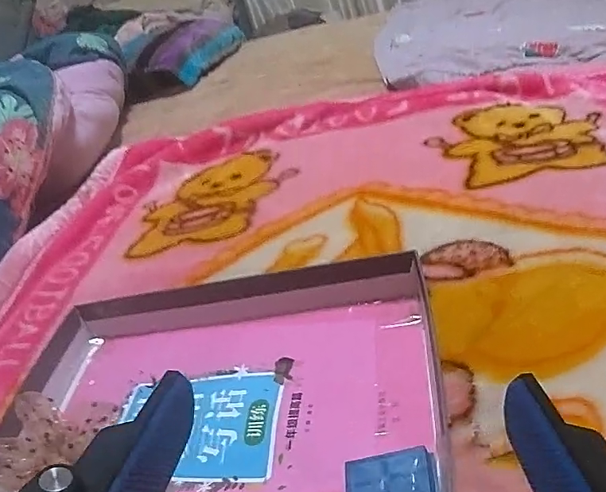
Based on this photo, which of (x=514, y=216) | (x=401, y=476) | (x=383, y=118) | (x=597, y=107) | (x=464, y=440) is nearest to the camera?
(x=401, y=476)

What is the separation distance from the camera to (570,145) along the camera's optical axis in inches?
18.33

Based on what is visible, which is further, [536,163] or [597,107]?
[597,107]

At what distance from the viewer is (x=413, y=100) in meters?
0.654

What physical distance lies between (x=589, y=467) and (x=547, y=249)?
12.18 inches

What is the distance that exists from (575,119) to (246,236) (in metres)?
0.410

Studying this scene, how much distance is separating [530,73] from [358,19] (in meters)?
1.005

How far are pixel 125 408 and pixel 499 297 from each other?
0.284m

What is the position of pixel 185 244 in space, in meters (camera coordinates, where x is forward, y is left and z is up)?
(0.520, 0.127, 0.002)

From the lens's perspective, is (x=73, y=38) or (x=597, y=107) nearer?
(x=597, y=107)

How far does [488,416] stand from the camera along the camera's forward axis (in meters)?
0.250

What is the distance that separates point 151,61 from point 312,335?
1.177m

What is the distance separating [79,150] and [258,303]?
0.620 m

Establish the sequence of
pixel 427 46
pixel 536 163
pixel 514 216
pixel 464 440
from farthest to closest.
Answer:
pixel 427 46, pixel 536 163, pixel 514 216, pixel 464 440

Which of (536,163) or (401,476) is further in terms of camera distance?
(536,163)

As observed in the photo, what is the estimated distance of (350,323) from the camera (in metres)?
0.347

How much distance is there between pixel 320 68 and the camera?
1.036m

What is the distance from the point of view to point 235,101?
1016 millimetres

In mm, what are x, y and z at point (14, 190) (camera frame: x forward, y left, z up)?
(590, 402, 78)

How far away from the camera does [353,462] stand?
0.728 ft

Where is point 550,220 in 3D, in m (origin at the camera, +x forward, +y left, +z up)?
(0.373, -0.208, 0.022)

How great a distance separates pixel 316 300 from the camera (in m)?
0.364

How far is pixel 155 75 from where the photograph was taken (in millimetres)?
1261
